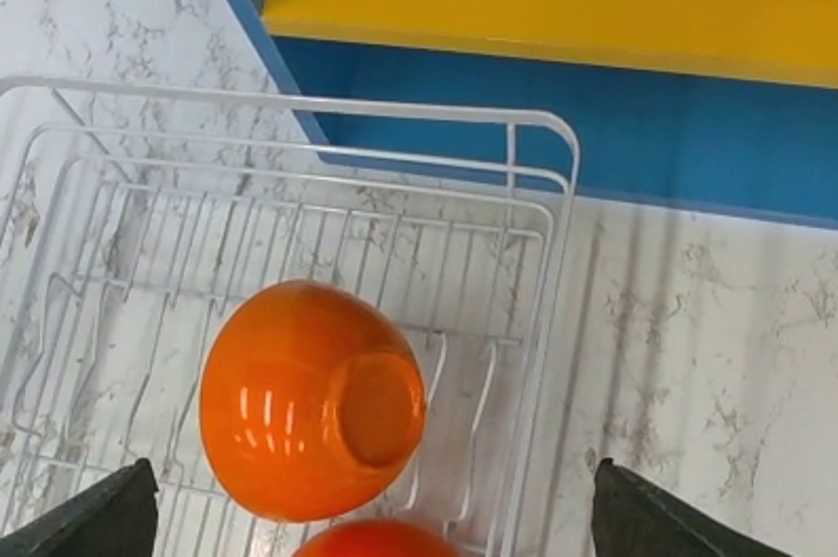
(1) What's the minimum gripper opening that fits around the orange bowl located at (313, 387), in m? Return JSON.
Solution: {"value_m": 0.099}
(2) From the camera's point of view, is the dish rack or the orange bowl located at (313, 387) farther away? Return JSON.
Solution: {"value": "dish rack"}
